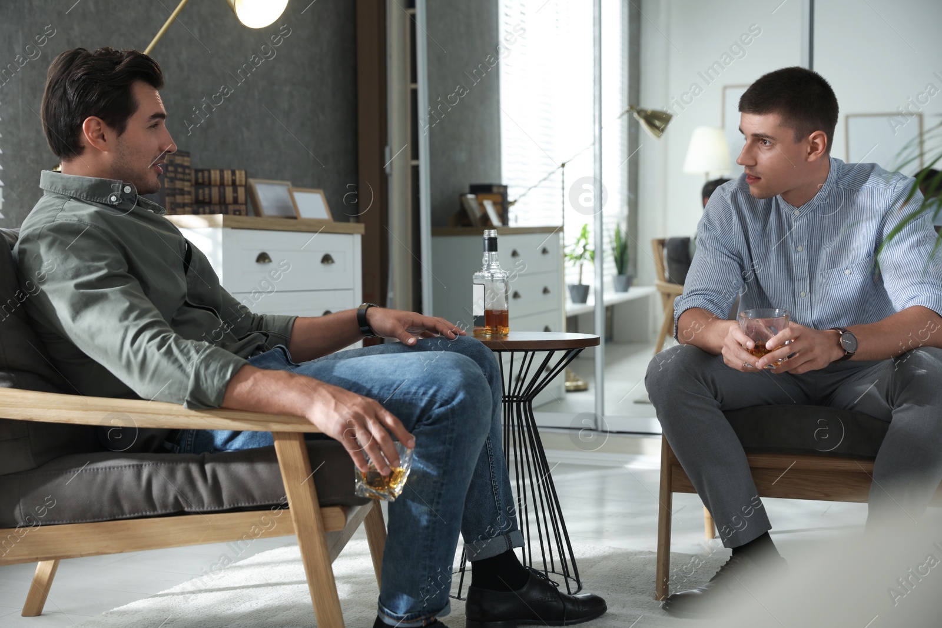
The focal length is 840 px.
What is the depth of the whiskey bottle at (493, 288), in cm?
205.3
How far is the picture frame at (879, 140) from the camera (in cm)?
328.9
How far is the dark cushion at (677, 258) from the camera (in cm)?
365.0
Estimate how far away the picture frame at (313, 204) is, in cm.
351.2
